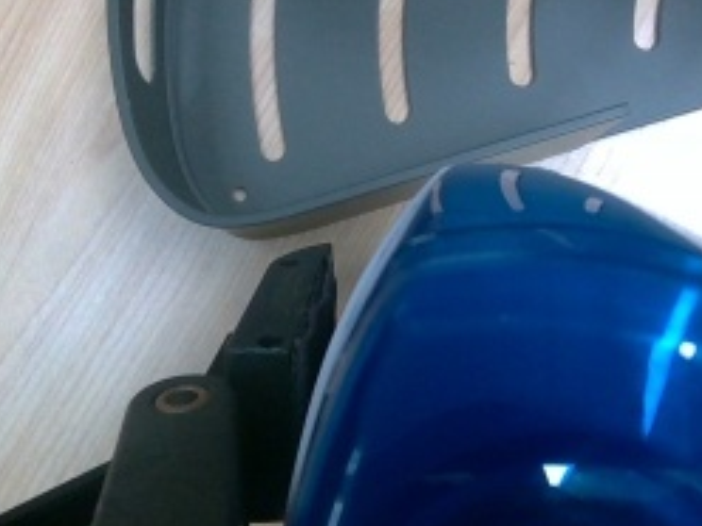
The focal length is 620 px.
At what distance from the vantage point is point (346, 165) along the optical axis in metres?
0.194

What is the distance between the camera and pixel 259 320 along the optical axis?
0.085 m

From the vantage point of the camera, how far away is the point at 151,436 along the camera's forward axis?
0.064 metres

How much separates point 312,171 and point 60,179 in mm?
80

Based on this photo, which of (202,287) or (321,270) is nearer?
(321,270)

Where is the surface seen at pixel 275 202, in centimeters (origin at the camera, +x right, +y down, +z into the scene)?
(-2.3, -1.9, 19.4)

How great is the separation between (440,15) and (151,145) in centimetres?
9.7

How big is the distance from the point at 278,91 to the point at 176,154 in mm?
37

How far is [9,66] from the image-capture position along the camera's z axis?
202 millimetres

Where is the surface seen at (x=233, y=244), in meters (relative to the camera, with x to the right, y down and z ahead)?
(-0.037, -0.006, 0.196)

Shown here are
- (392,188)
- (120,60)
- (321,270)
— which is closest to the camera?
(321,270)

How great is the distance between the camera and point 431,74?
193 millimetres

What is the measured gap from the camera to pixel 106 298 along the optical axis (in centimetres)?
19.9

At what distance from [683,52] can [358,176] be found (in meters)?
0.110

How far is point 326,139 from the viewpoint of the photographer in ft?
0.637

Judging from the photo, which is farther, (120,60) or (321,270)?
(120,60)

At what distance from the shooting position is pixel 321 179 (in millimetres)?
194

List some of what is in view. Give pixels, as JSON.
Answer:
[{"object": "glossy blue rounded plastic bottle", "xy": [626, 417]}]
